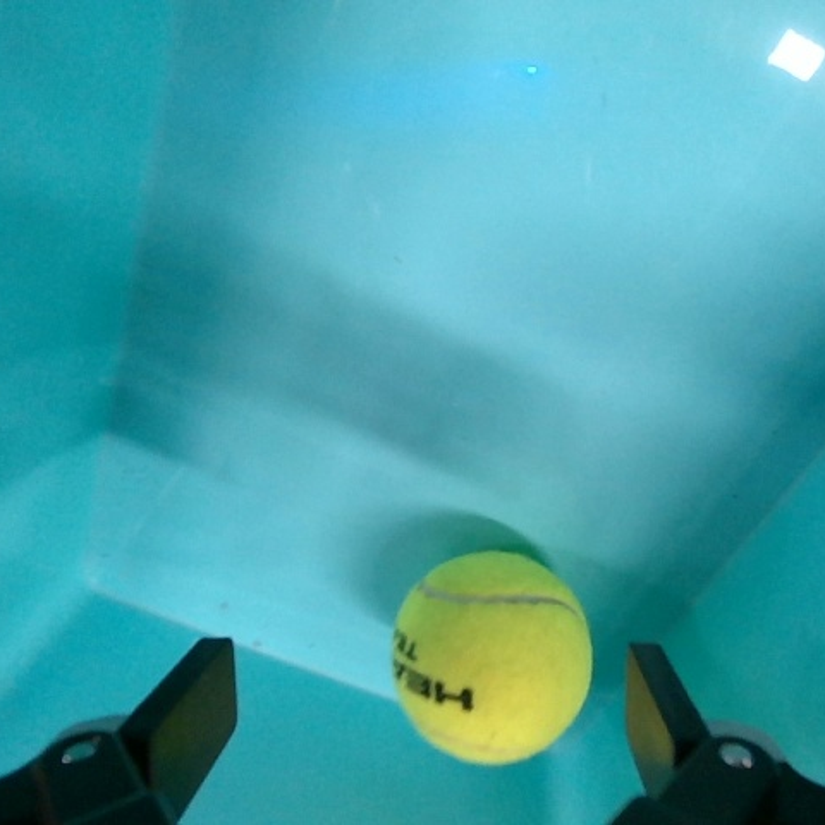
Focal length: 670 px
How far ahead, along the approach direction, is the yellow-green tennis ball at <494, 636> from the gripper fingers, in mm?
Approx. 23 millimetres.

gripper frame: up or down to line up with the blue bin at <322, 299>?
Up.

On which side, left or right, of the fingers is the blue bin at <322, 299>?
Left.

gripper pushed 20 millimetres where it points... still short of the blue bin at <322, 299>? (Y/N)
Y.

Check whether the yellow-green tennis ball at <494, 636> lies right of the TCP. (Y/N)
Y.

